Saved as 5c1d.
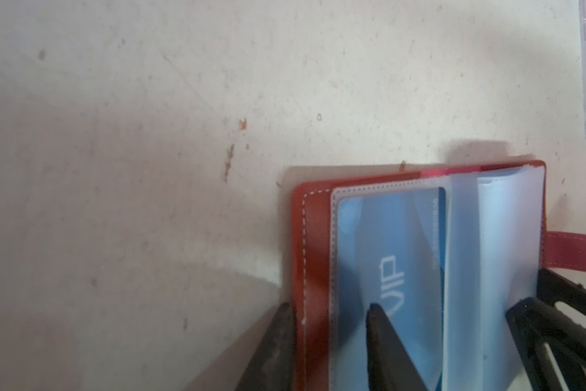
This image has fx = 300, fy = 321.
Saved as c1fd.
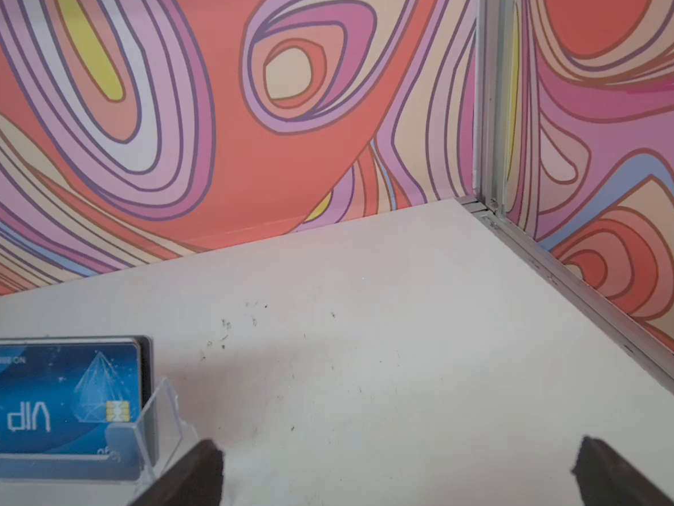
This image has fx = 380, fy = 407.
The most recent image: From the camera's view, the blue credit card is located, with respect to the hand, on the left.
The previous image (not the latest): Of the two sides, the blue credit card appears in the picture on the right.
